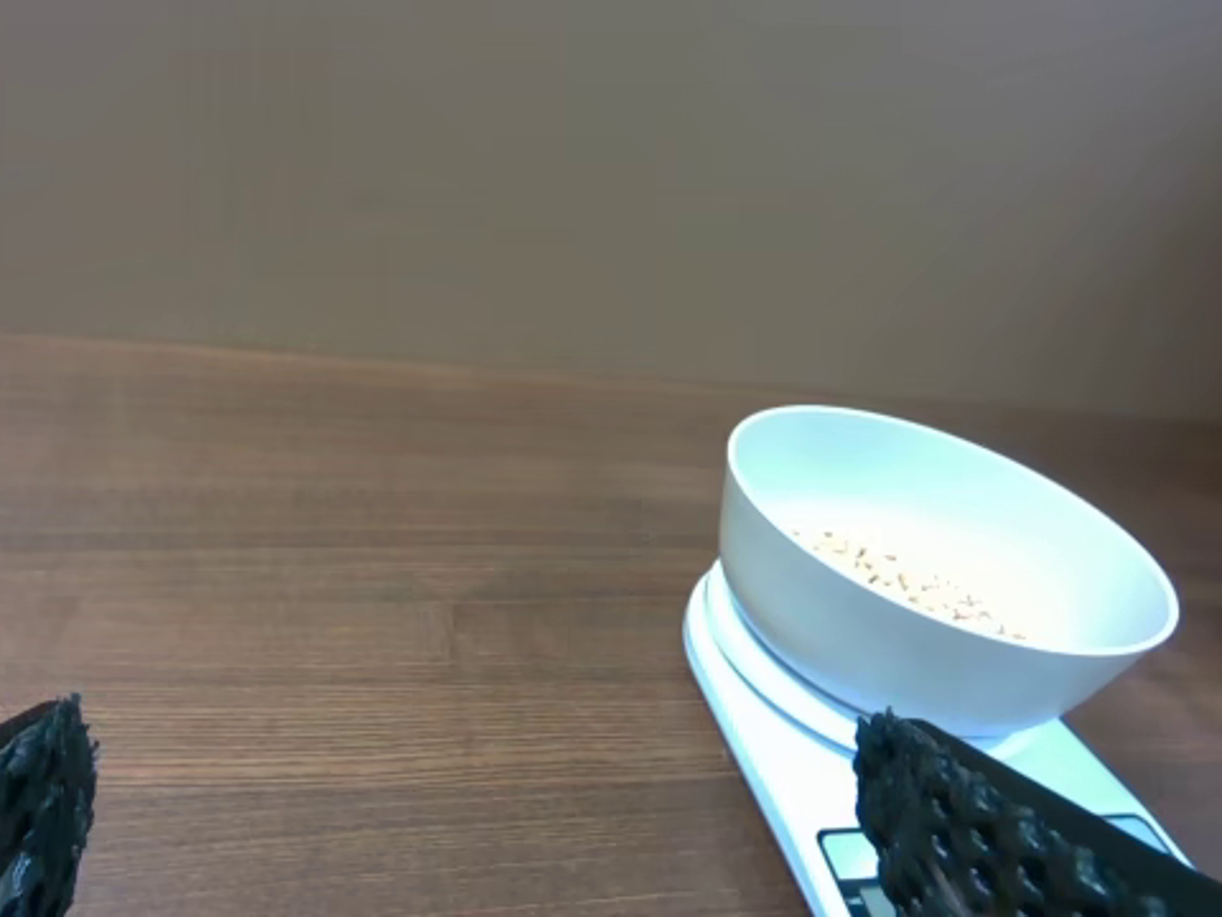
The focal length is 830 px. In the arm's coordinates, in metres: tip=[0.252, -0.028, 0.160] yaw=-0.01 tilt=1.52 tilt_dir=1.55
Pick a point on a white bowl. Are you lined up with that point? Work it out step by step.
White bowl: at (841, 469)
Where the gripper would land, going straight down: below the picture
Offset right in the picture ≈ 0.184 m
Offset up in the picture ≈ 0.282 m
Picture right, in the arm's axes = (cos(yaw), sin(yaw)) = (cos(-0.01), sin(-0.01)) = (1.000, -0.010)
Picture up, in the arm's axes = (-sin(yaw), cos(yaw)) = (0.010, 1.000)
Move = offset right × picture right + offset up × picture up = 0.184 × (1.000, -0.010) + 0.282 × (0.010, 1.000) = (0.187, 0.280) m
New position = tip + move = (0.252, -0.028) + (0.187, 0.280) = (0.439, 0.252) m
Length of the move = √(0.187² + 0.280²) = 0.337 m
Lined up (within 0.02 m)? 0.337 ≥ 0.02, so no
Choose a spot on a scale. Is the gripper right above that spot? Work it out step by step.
Scale: at (785, 724)
Where the gripper would land, going straight down: below the picture
Offset right in the picture ≈ 0.133 m
Offset up in the picture ≈ 0.159 m
Picture right, in the arm's axes = (cos(yaw), sin(yaw)) = (cos(-0.01), sin(-0.01)) = (1.000, -0.010)
Picture up, in the arm's axes = (-sin(yaw), cos(yaw)) = (0.010, 1.000)
Move = offset right × picture right + offset up × picture up = 0.133 × (1.000, -0.010) + 0.159 × (0.010, 1.000) = (0.135, 0.158) m
New position = tip + move = (0.252, -0.028) + (0.135, 0.158) = (0.387, 0.130) m
Length of the move = √(0.135² + 0.158²) = 0.208 m
Lined up (within 0.02 m)? 0.208 ≥ 0.02, so no
